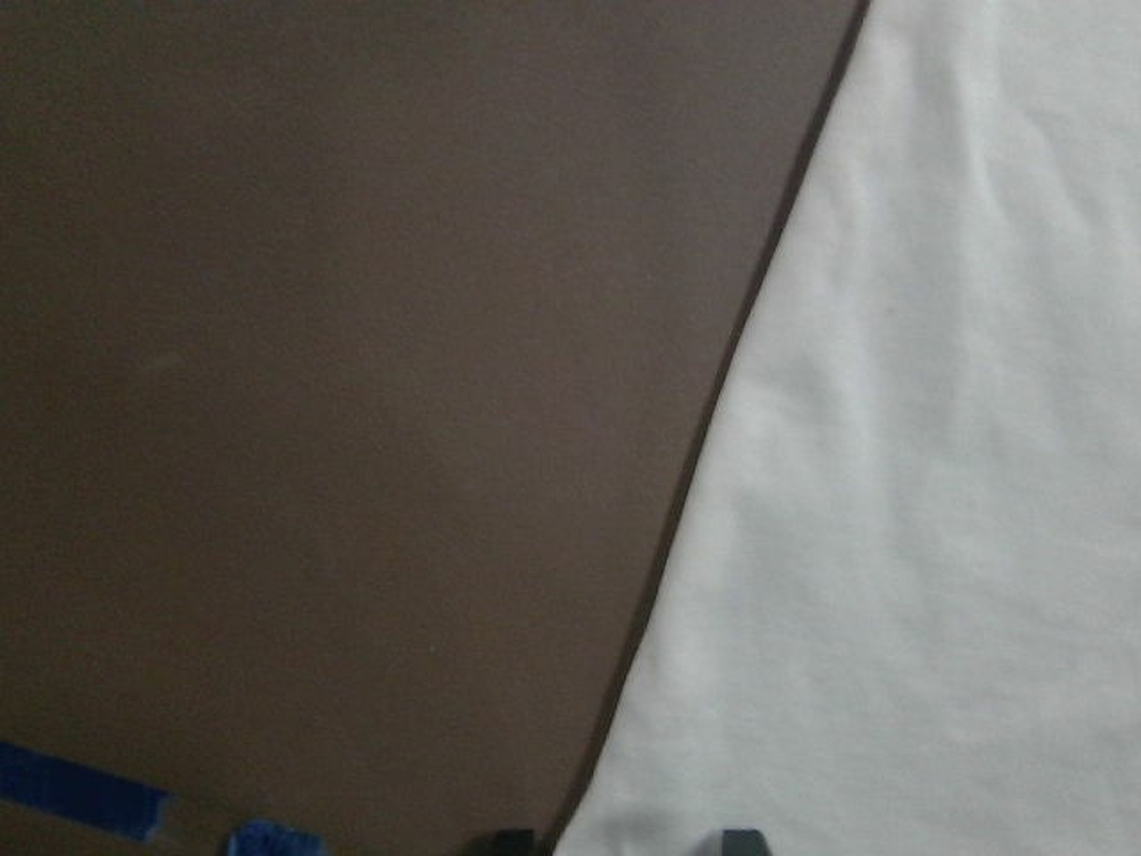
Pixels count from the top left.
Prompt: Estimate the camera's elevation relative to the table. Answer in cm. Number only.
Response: 15.3

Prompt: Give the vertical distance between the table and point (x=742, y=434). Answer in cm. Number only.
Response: 0.0

